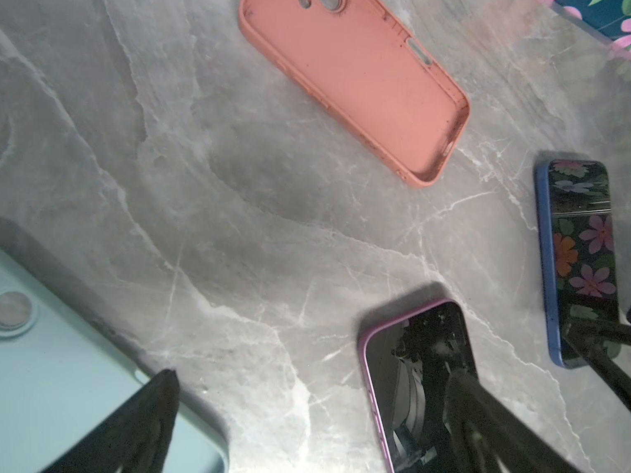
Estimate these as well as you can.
For the light blue case at (18,364) to end up at the pink case at (354,74), does it shift right or left?
1) left
2) right
2
Which side of the image would the purple-cased phone move toward on its way to the light blue case at (18,364), the left or the right?
1) right
2) left
2
Image question: is the pink case at (354,74) up or down from the purple-cased phone?
1) up
2) down
1
quick one: in the image, would the pink case at (354,74) go down or up to get to the light blue case at (18,364)?
1) up
2) down
2
The light blue case at (18,364) is fixed in place. Closer to the camera or farther from it: which way does the pink case at (354,74) have to go to reach it?
1) closer
2) farther
1
